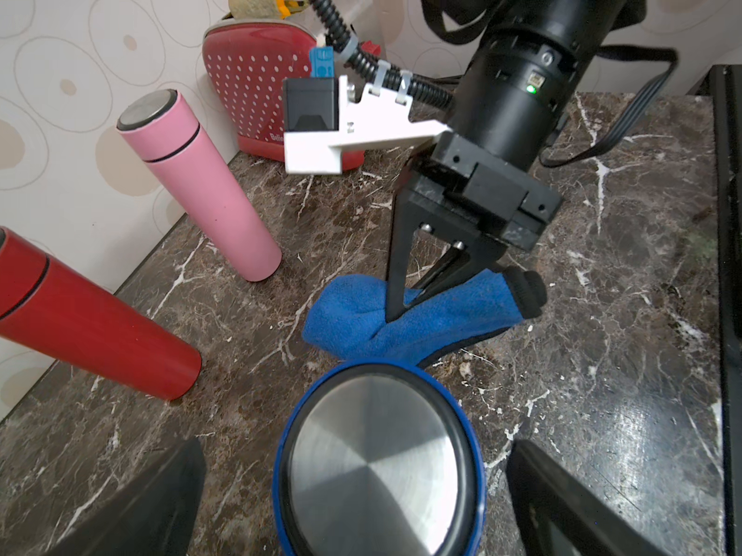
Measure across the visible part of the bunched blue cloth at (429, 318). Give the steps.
Physical size ≈ 13.6 cm
Edge pixels: (304, 324), (540, 314)
Size in pixels = √((540 − 304)² + (324 − 314)²) = 236 px
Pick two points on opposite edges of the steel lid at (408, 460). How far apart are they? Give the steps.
Physical size ≈ 6.2 cm
Edge pixels: (275, 460), (481, 460)
Size in pixels = 481 − 275 = 206 px
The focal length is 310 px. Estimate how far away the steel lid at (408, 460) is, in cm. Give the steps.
Depth = focal length × physical size ÷ size in pixels = 310 × 6.2 ÷ 206 = 9.3 cm
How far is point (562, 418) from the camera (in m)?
0.27
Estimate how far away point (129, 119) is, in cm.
27.2
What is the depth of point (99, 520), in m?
0.06
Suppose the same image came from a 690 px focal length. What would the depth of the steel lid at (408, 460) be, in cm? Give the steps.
Depth = focal length × physical size ÷ size in pixels = 690 × 6.2 ÷ 206 = 20.8 cm
